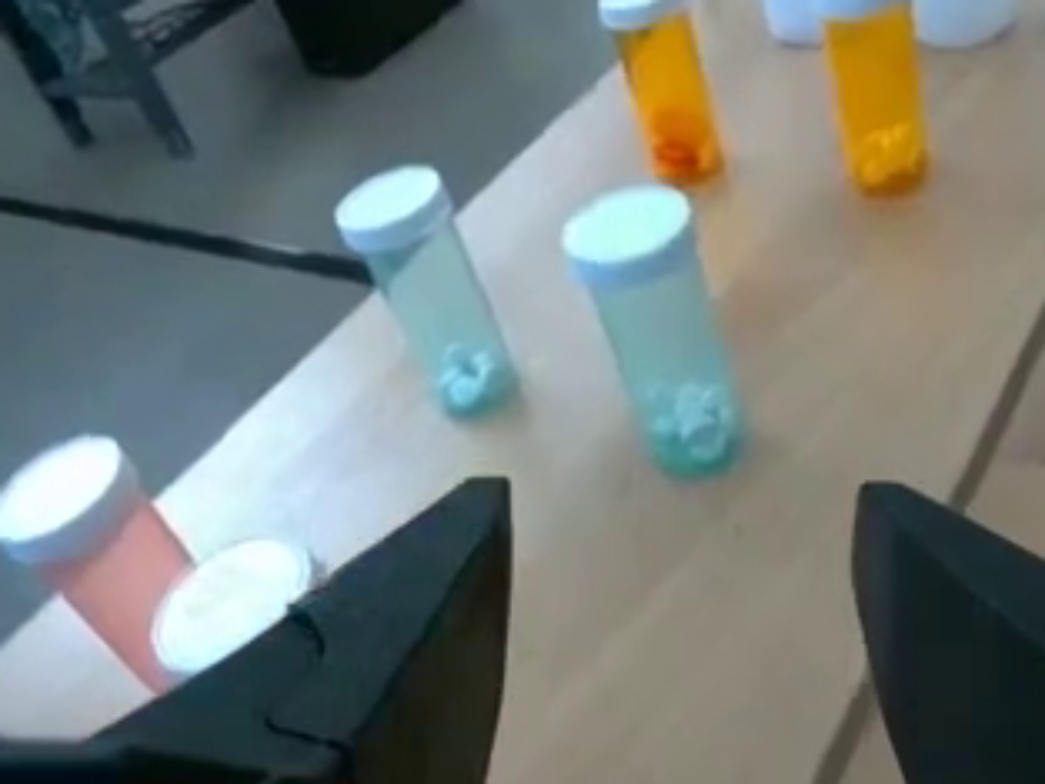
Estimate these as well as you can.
To centre the pink bottle at column 75, row 518 by trimming the frame, which side should I trim, right or left?
Answer: Right.
Viewing this photo upside down, on which side of the pink bottle at column 75, row 518 does the white cap at column 632, row 231 appear: right or left?
Answer: Left.
